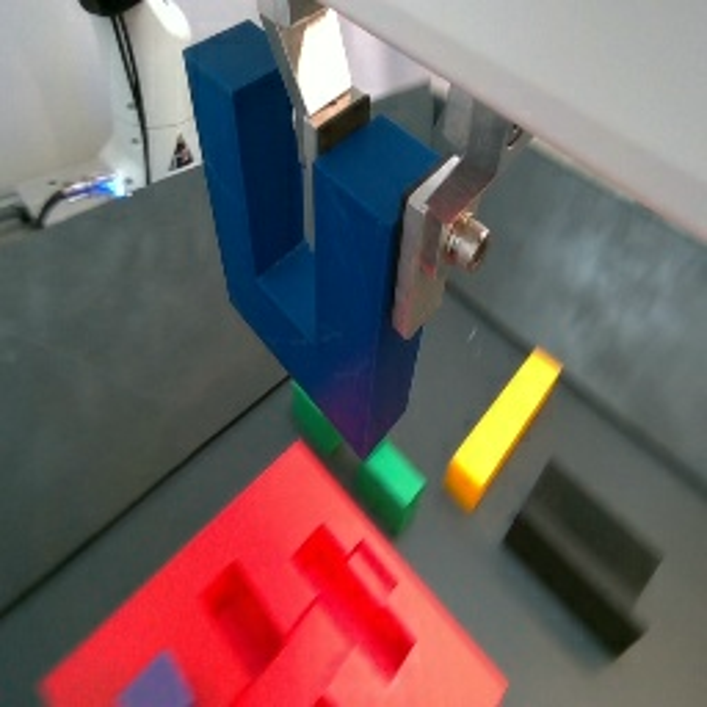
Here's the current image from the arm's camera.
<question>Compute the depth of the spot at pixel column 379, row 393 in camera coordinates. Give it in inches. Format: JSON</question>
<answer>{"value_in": 6.6}</answer>
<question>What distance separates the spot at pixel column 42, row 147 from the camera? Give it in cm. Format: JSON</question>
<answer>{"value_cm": 72.3}</answer>
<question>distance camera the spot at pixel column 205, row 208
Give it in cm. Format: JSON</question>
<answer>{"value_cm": 46.8}</answer>
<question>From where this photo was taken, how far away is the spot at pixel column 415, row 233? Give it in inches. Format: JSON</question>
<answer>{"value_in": 4.6}</answer>
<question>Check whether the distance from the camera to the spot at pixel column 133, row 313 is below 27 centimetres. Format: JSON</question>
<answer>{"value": false}</answer>
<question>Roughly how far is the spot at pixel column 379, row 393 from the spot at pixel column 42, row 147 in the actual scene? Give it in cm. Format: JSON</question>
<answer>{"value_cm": 81.2}</answer>
